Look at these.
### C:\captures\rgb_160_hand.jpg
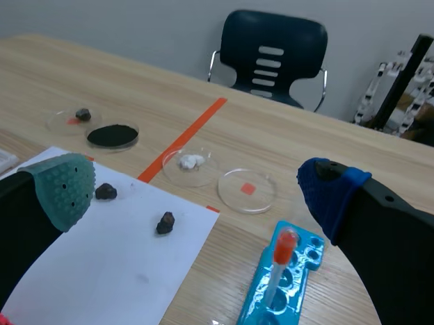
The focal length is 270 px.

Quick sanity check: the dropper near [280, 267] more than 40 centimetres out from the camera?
Nope.
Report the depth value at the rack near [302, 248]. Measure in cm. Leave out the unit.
26.4
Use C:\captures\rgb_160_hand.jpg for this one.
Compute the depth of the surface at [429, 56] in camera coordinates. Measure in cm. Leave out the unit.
152.1
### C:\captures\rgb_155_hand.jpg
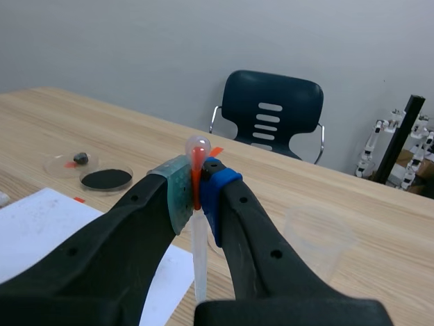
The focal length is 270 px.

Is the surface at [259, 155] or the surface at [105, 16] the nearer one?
surface at [259, 155]
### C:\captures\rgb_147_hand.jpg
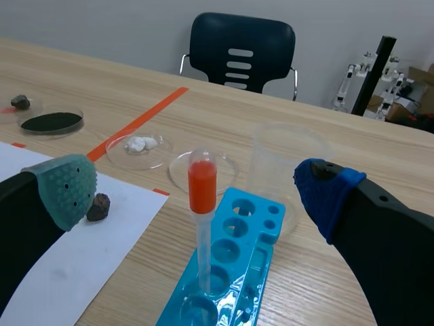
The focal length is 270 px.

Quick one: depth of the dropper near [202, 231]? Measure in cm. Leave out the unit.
12.8
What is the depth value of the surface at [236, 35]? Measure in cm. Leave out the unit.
113.3
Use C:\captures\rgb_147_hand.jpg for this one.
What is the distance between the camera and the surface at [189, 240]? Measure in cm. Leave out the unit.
26.6
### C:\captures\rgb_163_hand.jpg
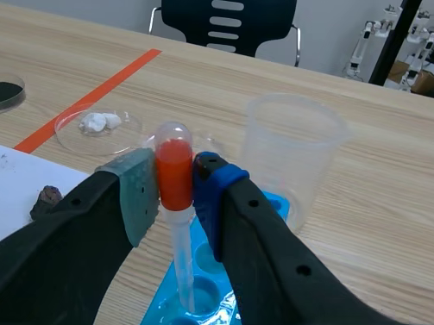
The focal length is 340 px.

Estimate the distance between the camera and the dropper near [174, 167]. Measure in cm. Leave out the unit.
11.4
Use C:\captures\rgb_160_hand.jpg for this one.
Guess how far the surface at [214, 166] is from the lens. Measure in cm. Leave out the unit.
45.1
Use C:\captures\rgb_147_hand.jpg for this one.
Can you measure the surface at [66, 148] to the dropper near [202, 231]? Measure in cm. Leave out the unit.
31.8
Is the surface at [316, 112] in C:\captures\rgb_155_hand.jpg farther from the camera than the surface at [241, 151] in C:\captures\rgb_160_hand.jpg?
Yep.
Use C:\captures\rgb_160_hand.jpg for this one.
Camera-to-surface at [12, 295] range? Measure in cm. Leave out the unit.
26.8
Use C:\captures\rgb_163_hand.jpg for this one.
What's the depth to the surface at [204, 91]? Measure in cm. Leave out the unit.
47.6
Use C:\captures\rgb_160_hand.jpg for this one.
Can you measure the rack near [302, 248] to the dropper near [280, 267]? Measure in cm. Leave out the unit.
9.2
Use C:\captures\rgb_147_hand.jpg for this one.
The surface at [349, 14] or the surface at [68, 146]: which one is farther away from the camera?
surface at [349, 14]
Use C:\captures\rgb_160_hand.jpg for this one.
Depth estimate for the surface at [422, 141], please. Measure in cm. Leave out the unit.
188.6
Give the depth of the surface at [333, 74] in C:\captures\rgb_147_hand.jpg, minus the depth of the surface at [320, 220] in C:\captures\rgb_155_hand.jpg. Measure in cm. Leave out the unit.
135.1
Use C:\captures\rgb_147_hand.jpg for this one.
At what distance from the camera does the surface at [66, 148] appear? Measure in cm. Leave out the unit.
36.5
